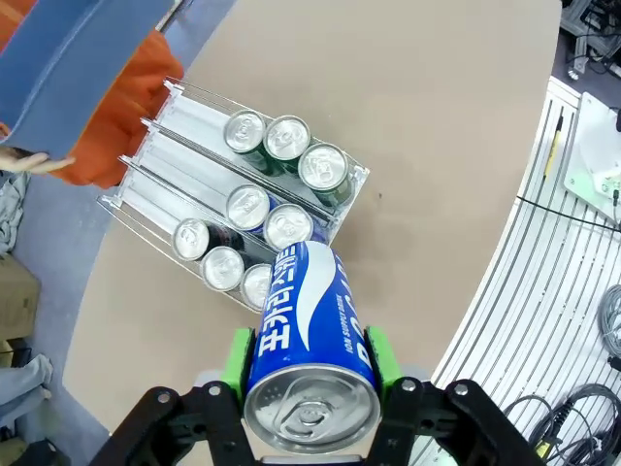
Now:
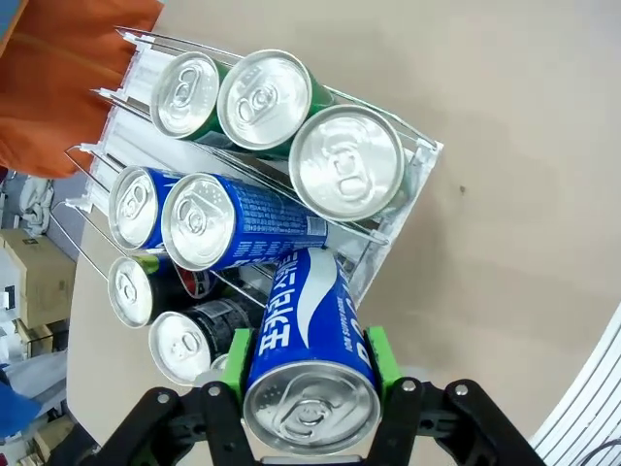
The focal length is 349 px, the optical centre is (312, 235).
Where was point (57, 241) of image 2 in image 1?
[22, 259]
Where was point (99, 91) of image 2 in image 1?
[141, 120]
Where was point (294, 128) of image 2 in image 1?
[300, 152]
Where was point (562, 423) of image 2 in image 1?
[476, 375]
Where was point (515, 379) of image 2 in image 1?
[422, 311]
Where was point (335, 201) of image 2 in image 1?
[318, 182]
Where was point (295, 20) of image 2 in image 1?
[286, 91]
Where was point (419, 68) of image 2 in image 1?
[359, 126]
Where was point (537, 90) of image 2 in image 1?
[428, 138]
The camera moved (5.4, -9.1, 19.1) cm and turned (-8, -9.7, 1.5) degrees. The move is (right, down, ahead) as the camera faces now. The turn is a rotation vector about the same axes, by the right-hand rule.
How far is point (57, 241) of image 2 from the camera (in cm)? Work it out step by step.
In image 1: (22, 259)
Lens distortion: too large to triangulate
Estimated depth ≈ 179.3 cm
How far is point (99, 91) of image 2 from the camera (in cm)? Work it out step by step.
In image 1: (141, 120)
Lens distortion: too large to triangulate
Estimated depth ≈ 35.2 cm
